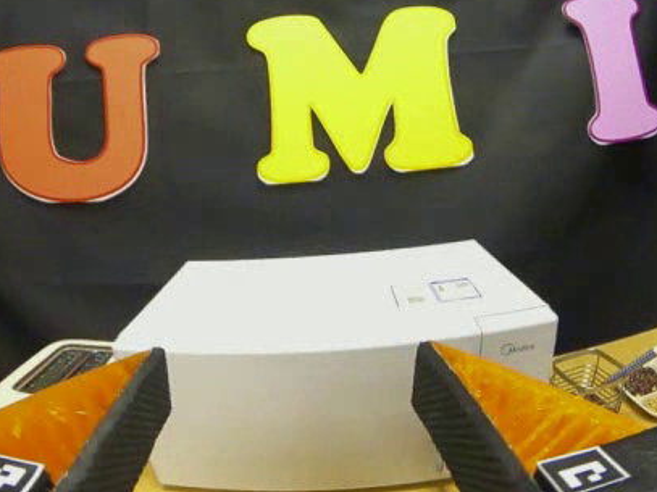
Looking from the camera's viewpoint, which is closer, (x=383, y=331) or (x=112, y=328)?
(x=383, y=331)

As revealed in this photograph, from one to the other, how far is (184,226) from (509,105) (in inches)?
22.04

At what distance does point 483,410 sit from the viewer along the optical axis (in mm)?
119

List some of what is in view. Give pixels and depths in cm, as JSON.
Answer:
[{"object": "microwave", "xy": [323, 352], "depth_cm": 42.1}]

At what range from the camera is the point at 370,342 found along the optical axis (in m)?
0.422

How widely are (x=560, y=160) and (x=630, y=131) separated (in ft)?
0.511

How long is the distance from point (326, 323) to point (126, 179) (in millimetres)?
460

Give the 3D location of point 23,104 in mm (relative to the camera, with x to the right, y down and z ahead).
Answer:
(-486, -231, 685)

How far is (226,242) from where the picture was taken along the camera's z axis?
31.32 inches

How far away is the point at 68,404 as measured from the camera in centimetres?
11.7

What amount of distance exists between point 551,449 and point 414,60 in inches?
30.17

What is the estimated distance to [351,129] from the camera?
2.544 feet

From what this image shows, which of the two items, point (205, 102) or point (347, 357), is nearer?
point (347, 357)

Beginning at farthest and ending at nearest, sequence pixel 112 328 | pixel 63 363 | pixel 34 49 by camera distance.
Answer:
pixel 112 328 → pixel 34 49 → pixel 63 363

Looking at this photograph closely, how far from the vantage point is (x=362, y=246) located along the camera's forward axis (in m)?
0.821

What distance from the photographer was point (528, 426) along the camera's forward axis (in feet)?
0.357

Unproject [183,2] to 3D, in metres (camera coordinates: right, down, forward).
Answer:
(-0.228, -0.422, 0.692)

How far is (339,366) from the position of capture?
0.426 metres
